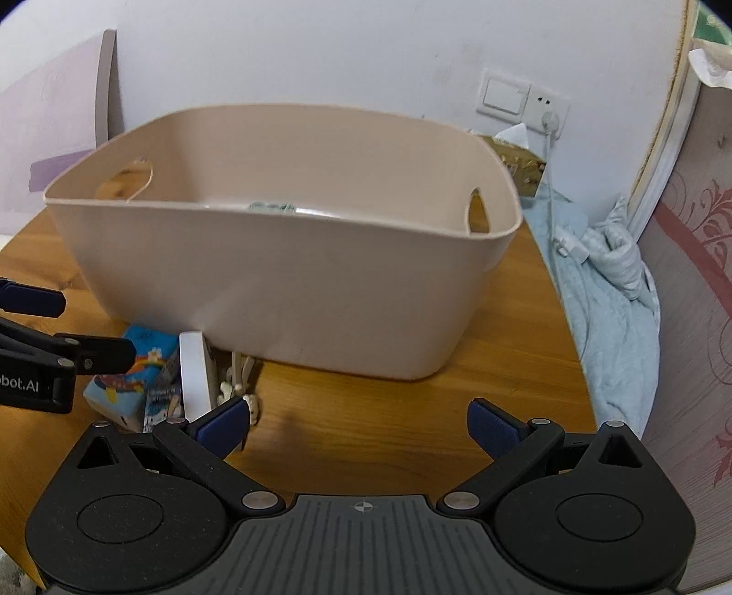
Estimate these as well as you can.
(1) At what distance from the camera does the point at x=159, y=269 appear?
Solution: 152 millimeters.
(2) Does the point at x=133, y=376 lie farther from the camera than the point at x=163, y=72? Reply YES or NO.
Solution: NO.
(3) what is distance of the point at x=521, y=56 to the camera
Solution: 413 millimeters.
